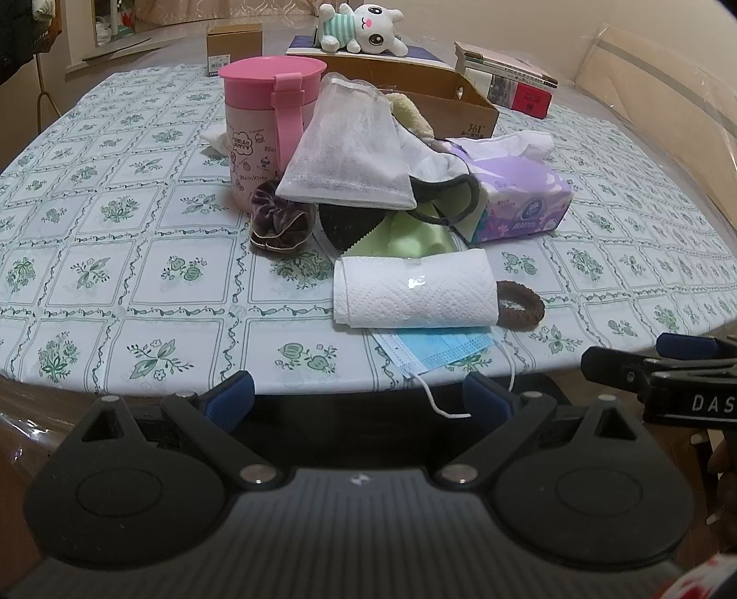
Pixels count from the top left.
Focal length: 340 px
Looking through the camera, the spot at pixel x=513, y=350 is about 9.3 in away.
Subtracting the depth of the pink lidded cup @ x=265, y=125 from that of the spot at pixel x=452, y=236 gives 2.9 in.
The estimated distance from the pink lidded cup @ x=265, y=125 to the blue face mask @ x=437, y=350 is 8.4 in.
